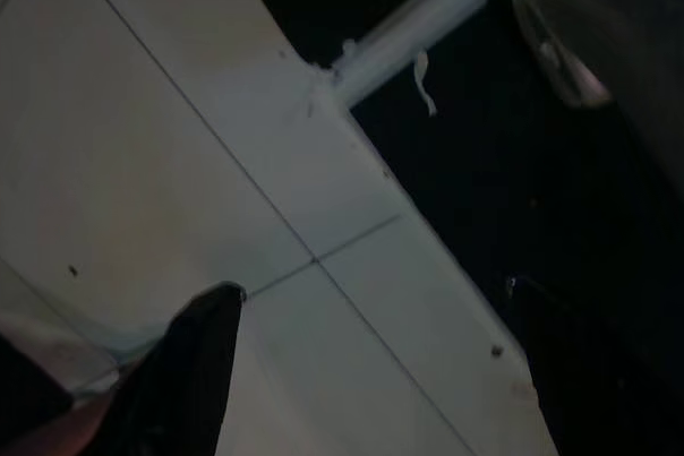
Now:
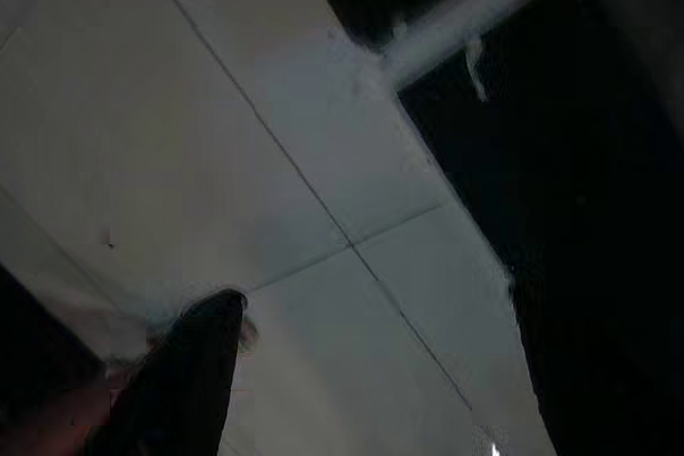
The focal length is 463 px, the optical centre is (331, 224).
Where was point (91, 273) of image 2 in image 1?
[58, 303]
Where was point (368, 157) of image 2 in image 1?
[328, 174]
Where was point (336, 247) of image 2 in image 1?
[302, 263]
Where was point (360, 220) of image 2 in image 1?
[324, 237]
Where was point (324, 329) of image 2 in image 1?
[295, 353]
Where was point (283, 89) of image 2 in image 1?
[242, 110]
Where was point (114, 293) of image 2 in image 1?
[82, 323]
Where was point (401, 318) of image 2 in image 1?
[372, 338]
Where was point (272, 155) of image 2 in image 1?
[234, 175]
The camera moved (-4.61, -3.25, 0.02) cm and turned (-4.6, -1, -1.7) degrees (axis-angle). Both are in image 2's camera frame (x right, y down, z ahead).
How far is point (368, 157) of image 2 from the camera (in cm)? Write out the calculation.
Same point in image 1: (328, 174)
Lens distortion: small
Corrected for the turn = (328, 174) rotated by (4.6, 1, 1.7) degrees = (338, 136)
Parallax in x = 338 − 368 = -30 px
Pixels from centre = 338 − 331 = 7 px
Depth = (focal length × move right − pixels from centre × move ahead) ÷ parallax = (463 × (-4.61) − 7 × 0.02) ÷ (-30) = (-2134.43 − 0.14) ÷ (-30) = -2134.57 ÷ (-30) = 71.2 cm
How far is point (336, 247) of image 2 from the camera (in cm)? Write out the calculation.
Same point in image 1: (302, 263)
Lens distortion: small
Corrected for the turn = (302, 263) rotated by (4.6, 1, 1.7) degrees = (310, 225)
Parallax in x = 310 − 336 = -26 px
Pixels from centre = 310 − 331 = -21 px
Depth = (focal length × move right − pixels from centre × move ahead) ÷ parallax = (463 × (-4.61) − (-21) × 0.02) ÷ (-26) = (-2134.43 − (-0.42)) ÷ (-26) = -2134.01 ÷ (-26) = 82.1 cm
